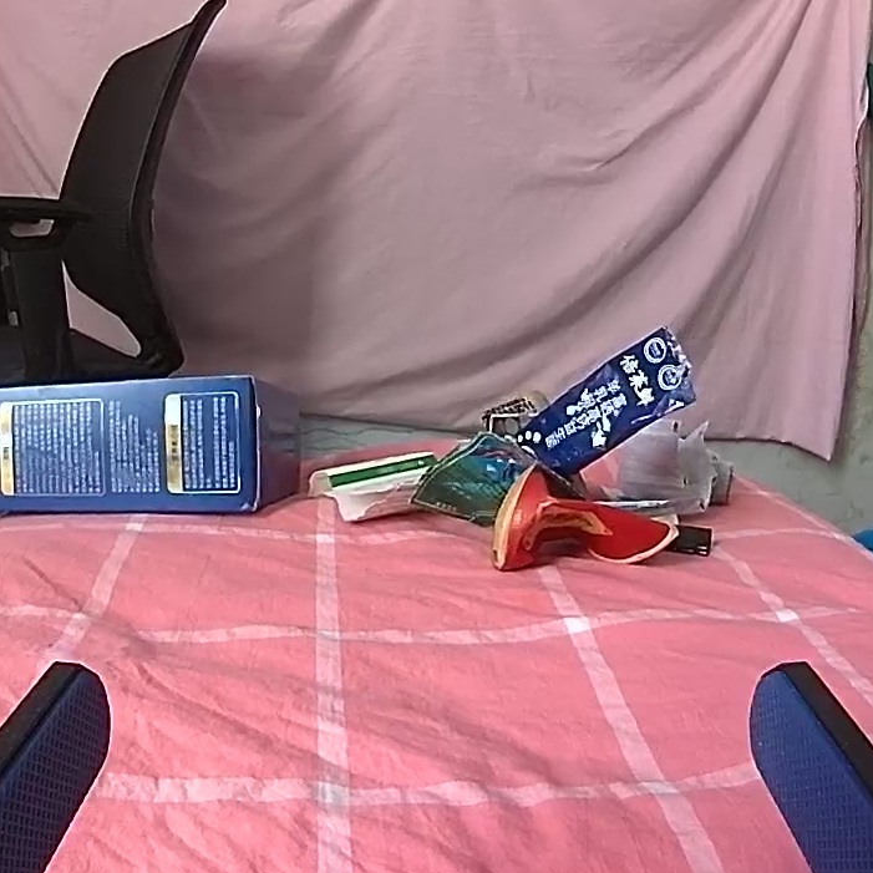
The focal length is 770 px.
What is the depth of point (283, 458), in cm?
46.5
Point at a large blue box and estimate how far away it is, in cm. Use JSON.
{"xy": [132, 445], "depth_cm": 39.9}
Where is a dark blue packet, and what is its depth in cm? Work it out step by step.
Location: (612, 404)
Edges: (585, 376), (627, 441)
Span in the image = √((627 - 585)² + (441 - 376)²) = 77 px
Real span ≈ 3.8 cm
Distance = focal length · real span / span in the image = 770 · 3.8 / 77 = 38.0 cm
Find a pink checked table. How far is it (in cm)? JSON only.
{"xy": [419, 734], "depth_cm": 24.3}
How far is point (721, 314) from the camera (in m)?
1.29
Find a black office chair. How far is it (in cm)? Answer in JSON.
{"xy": [57, 285], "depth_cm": 74.1}
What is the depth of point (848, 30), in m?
1.11
